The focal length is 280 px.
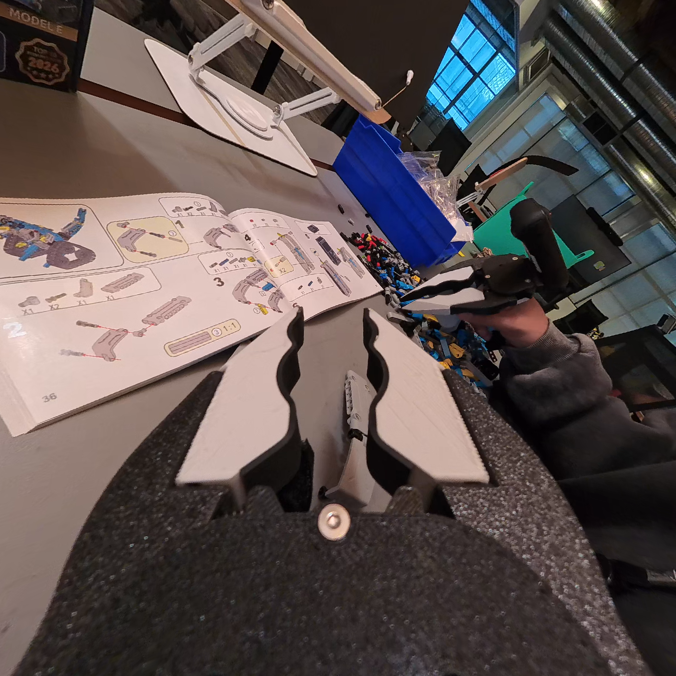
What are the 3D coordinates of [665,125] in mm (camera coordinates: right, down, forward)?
(4236, -2740, 3663)

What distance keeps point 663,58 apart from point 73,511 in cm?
622.1

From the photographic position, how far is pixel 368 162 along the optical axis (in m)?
0.523

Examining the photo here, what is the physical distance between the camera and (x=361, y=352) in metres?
0.299

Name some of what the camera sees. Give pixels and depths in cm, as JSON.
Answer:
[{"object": "grey table", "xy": [110, 146], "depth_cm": 22.7}, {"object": "dark box", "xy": [36, 44], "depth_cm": 19.3}, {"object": "white stand", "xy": [237, 110], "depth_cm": 39.4}, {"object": "grey studded beam assembly", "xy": [353, 402], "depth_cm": 22.0}, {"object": "open instruction booklet", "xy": [146, 292], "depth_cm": 17.2}, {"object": "blue bin", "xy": [395, 205], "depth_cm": 52.1}]

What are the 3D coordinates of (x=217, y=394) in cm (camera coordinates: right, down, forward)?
(-3.5, 1.7, 8.3)

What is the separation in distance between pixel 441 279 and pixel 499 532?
0.368 meters

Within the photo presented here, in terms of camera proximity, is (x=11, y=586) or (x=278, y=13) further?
(x=278, y=13)

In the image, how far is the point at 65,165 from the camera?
19.2 centimetres

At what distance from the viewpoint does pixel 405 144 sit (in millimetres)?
790

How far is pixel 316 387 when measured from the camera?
0.232 m

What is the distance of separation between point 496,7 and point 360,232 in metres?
6.463

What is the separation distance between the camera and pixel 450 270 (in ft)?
1.278

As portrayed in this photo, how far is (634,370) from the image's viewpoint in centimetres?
114.9

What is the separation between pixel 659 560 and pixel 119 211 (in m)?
0.515

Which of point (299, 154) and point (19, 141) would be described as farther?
point (299, 154)

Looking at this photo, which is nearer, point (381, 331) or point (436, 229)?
point (381, 331)

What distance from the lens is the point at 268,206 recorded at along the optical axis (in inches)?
13.20
